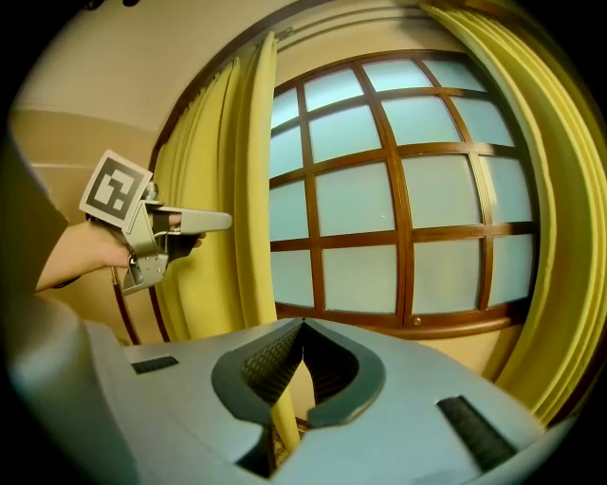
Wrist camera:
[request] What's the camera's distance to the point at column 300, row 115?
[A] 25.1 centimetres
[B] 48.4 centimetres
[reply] B
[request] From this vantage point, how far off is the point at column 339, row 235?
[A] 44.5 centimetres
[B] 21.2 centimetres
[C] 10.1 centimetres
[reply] A
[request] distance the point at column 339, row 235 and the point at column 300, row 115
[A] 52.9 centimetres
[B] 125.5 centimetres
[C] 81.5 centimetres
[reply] A
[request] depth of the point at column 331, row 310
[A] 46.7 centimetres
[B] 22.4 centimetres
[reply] A
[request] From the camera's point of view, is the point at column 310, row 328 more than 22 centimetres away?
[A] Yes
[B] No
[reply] B
